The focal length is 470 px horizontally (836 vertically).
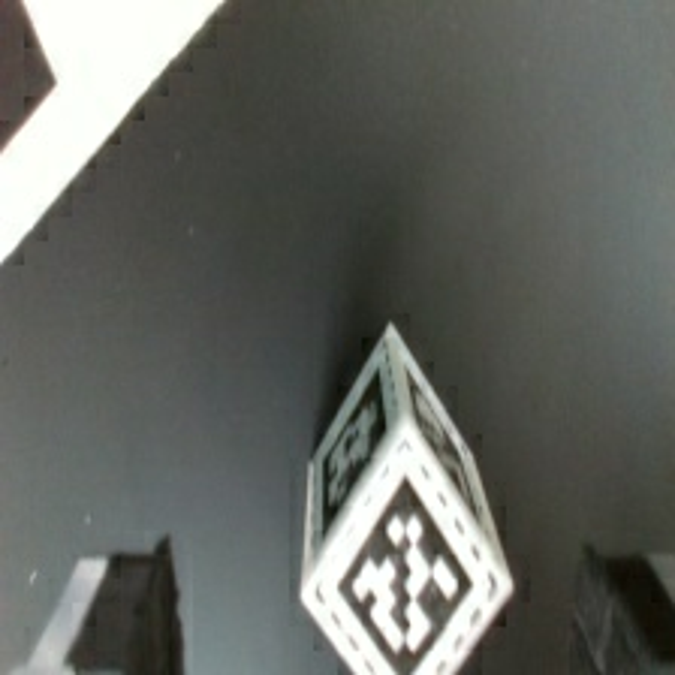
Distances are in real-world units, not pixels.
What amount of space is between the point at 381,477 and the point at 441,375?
1.41 inches

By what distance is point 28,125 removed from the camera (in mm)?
111

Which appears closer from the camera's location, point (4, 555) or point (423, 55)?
point (423, 55)

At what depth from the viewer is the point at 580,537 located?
0.128m

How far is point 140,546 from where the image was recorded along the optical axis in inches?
5.12

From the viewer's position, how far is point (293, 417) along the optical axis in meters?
0.123

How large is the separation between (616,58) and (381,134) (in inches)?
2.11

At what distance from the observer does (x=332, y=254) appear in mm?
116

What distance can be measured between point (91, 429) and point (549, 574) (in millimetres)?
124

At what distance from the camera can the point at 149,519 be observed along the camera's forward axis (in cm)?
12.8

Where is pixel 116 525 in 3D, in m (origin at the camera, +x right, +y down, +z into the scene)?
(-0.061, 0.029, 0.129)

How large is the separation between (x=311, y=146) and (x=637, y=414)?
0.297 feet

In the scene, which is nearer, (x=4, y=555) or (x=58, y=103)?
(x=58, y=103)

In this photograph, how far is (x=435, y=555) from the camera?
94 mm

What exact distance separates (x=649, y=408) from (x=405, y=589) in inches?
2.87

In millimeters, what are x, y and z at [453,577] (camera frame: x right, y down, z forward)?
(22, 27, 95)

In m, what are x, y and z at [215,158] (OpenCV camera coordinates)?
(-0.030, -0.023, 0.112)

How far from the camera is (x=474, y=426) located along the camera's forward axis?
0.123 metres

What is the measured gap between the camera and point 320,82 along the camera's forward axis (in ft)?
0.359

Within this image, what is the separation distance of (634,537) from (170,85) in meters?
0.134
